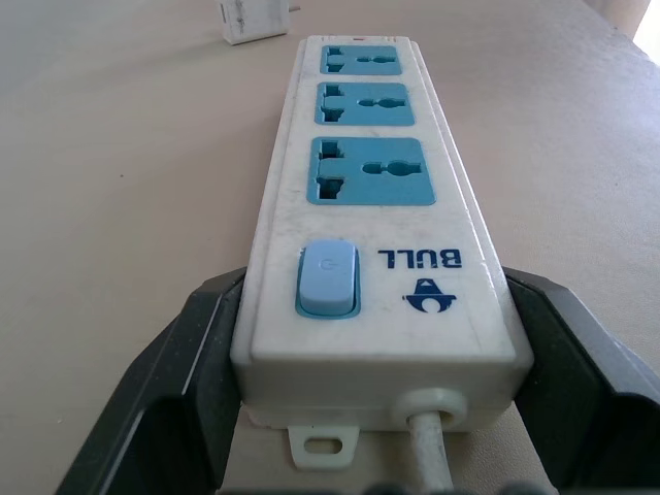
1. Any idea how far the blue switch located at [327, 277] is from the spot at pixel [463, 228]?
3.7cm
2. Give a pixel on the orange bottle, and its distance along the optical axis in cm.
orange bottle not found
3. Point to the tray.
no tray in view
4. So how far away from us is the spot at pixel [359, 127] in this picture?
13.0cm
